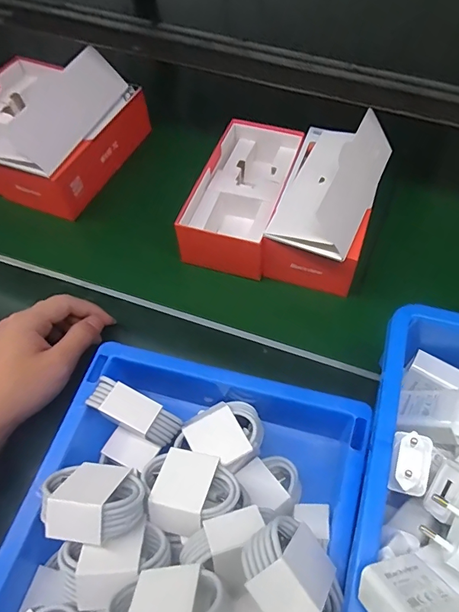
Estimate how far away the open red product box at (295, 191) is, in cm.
45.4
